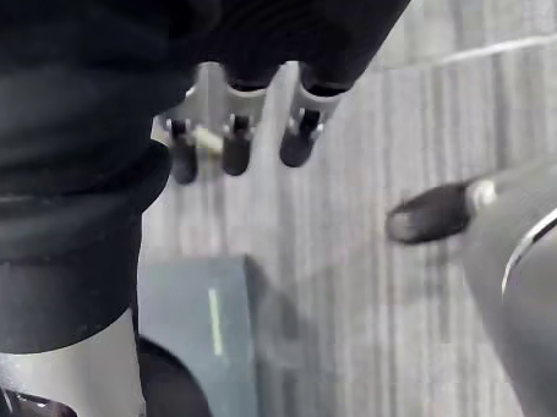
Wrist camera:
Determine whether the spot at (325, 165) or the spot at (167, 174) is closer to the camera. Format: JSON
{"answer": "spot at (167, 174)"}
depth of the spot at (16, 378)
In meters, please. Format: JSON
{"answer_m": 0.060}
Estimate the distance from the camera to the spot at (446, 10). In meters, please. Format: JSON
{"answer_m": 0.542}
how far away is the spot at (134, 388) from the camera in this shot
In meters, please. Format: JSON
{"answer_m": 0.074}
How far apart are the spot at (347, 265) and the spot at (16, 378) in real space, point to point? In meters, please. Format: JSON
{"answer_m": 0.545}
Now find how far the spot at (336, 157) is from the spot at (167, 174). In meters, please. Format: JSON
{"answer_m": 0.534}
